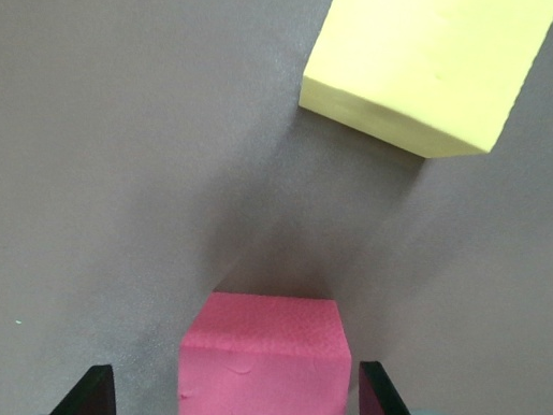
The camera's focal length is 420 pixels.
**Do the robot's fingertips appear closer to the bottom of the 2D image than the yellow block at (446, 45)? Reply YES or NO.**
YES.

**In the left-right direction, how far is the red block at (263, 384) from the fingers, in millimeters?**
10 mm right, approximately.

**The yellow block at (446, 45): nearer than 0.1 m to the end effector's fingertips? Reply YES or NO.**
NO

